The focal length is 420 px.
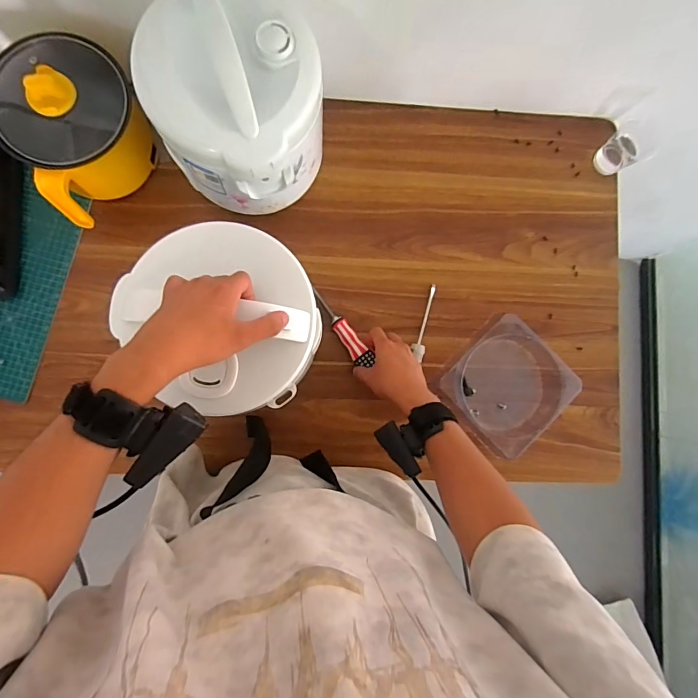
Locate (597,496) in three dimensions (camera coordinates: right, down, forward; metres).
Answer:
(0.882, 0.525, 1.475)

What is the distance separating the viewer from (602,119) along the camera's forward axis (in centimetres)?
70.1

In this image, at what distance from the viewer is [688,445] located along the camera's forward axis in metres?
1.285

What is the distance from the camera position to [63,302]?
2.027ft

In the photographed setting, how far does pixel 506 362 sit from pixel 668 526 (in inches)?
45.89

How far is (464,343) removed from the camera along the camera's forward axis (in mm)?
656

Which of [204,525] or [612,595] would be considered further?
[612,595]

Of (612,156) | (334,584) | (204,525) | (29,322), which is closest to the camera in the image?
(334,584)

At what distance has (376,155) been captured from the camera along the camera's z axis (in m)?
0.673

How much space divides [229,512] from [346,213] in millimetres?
472

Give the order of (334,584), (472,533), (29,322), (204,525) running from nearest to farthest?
(334,584) < (204,525) < (472,533) < (29,322)

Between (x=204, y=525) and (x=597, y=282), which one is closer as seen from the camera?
(x=204, y=525)

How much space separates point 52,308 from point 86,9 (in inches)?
15.39

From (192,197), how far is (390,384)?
0.430 m

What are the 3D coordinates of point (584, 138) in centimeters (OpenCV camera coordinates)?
(39.7, -35.4, 69.9)

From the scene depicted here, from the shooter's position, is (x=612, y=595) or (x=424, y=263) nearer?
(x=424, y=263)

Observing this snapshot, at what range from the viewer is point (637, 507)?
140.9 cm

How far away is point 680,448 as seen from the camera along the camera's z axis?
1308 millimetres

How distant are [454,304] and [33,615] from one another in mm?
595

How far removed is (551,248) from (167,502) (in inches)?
26.33

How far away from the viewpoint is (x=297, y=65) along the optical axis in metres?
0.449

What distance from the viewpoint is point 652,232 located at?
1.448 metres

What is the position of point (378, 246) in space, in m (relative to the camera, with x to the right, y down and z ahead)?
(0.046, -0.162, 0.656)
